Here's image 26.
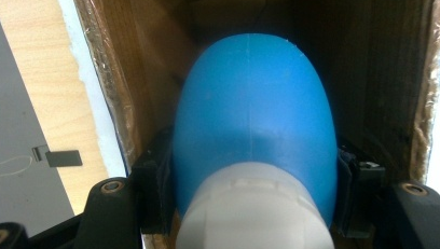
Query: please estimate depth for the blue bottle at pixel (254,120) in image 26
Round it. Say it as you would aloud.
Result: seven centimetres
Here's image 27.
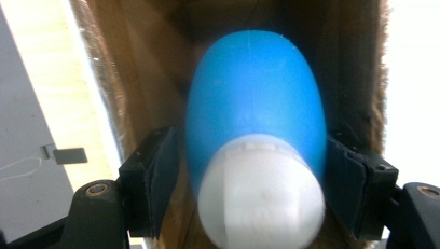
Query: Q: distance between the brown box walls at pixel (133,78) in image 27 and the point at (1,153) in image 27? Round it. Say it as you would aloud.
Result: one hundred thirty-nine centimetres
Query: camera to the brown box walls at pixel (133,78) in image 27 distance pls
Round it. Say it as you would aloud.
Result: ten centimetres
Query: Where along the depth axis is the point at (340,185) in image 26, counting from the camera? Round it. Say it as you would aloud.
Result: eight centimetres
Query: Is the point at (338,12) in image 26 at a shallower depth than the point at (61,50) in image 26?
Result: yep
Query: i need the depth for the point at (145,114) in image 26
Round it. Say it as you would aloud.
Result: nine centimetres
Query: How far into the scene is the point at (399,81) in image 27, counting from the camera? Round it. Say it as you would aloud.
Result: twenty-three centimetres
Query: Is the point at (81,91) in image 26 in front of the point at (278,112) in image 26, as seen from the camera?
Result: nope
